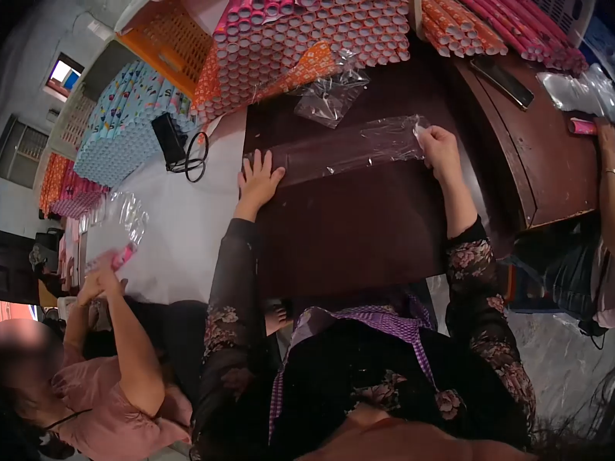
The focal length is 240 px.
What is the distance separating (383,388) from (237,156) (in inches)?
23.77

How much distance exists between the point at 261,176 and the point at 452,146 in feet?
1.296

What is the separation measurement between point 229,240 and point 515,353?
495 millimetres

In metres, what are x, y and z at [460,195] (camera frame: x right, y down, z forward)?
(0.244, -0.056, 0.319)

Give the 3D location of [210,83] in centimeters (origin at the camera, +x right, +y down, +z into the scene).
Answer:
(-29.5, -43.5, 56.1)

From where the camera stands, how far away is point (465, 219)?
0.321 meters

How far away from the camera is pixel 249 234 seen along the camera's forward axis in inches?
18.23

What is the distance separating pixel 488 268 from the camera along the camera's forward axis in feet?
0.955

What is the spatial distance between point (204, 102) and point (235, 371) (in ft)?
2.169

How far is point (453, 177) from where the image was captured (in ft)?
1.050

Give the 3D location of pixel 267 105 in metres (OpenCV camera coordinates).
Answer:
(-0.120, -0.365, 0.613)

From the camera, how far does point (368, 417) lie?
159 mm

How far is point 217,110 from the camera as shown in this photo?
607 mm

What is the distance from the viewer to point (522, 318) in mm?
786

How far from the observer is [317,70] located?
479mm

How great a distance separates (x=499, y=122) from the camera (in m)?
0.301
